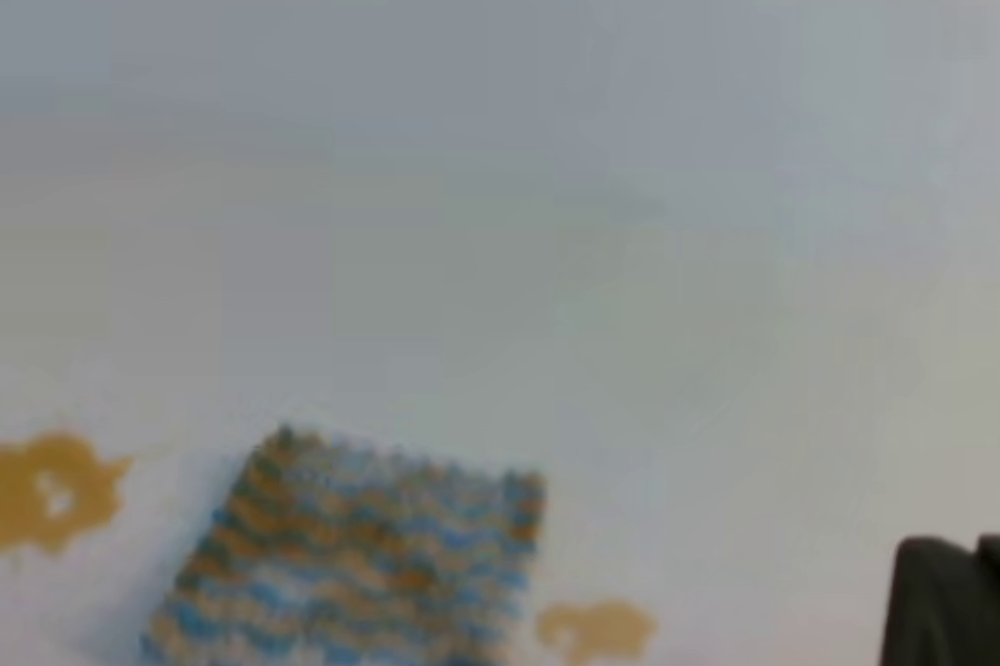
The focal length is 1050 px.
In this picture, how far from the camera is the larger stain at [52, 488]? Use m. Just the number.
0.36
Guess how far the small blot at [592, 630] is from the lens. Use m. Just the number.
0.34
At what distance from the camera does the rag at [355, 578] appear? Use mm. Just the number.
337
